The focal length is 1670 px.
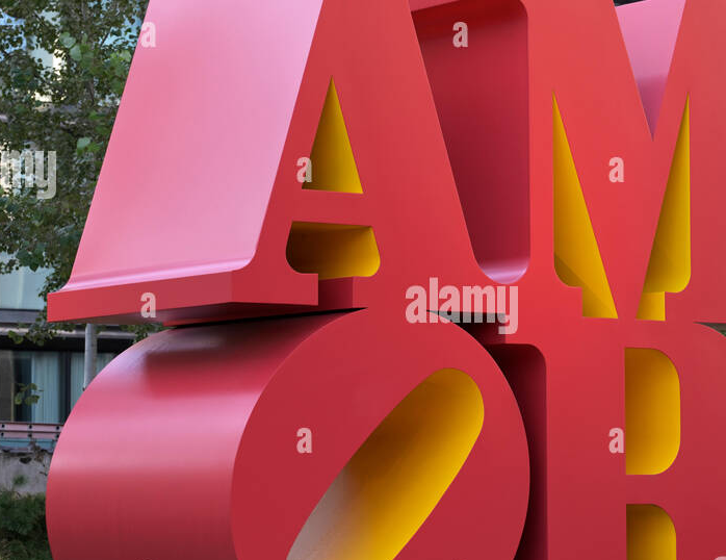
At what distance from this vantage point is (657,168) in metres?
8.65

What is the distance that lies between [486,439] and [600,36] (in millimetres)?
2257

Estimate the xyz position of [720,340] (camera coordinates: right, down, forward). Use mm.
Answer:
(1885, 319, 8734)

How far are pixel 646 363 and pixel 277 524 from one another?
8.15 feet

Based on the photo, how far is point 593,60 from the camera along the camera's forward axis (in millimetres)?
8464

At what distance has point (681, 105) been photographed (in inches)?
348

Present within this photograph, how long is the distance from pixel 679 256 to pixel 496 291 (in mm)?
1339

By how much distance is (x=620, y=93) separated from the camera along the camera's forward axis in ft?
28.1

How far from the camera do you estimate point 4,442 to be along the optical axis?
20711mm

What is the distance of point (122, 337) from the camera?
1047 inches

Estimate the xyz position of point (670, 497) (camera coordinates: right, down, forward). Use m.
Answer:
(1.54, 1.09, 8.30)

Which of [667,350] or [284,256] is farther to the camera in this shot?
[667,350]

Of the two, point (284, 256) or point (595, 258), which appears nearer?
point (284, 256)

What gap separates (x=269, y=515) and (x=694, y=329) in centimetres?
274

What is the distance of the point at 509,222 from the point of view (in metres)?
8.23

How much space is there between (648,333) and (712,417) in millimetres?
579

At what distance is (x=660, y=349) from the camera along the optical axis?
8.45m

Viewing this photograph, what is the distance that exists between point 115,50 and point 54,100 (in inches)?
58.2

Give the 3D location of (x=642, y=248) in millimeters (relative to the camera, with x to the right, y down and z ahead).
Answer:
(1427, -164, 8501)

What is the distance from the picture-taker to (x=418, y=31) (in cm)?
894
